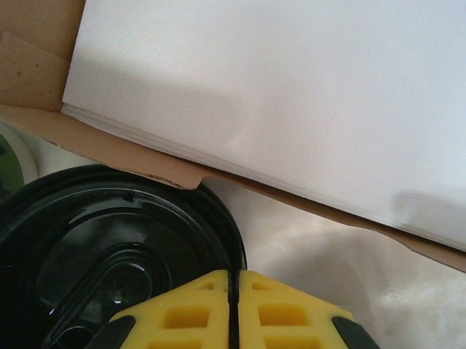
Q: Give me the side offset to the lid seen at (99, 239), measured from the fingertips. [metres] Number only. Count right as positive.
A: -0.050
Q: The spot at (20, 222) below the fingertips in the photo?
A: No.
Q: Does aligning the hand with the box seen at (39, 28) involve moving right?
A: No.
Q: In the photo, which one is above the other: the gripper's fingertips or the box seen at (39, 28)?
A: The box seen at (39, 28).
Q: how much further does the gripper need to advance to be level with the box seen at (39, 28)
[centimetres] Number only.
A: 3.2
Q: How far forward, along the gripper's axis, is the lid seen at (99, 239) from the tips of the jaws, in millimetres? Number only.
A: 16
